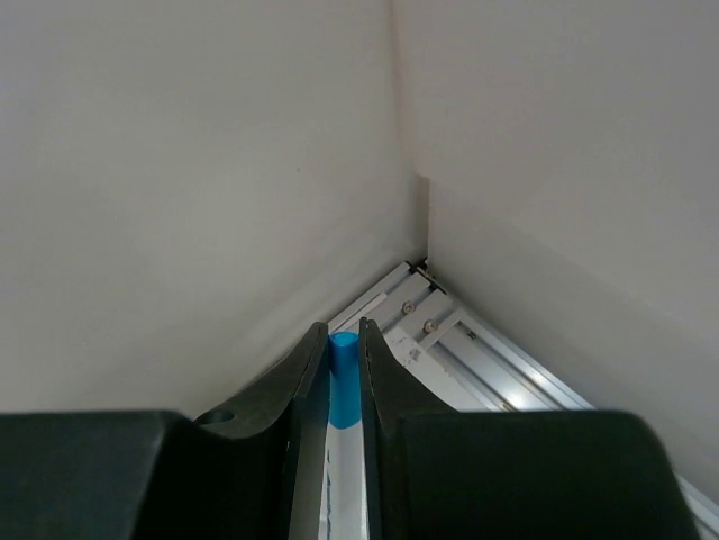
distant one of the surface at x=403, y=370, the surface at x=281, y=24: the surface at x=281, y=24
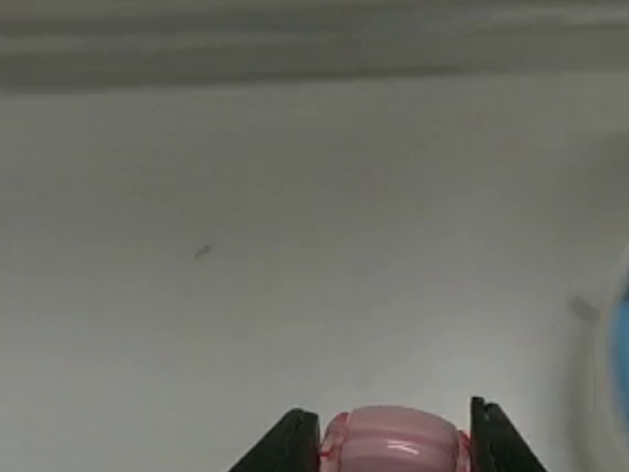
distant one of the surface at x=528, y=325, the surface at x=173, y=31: the surface at x=173, y=31
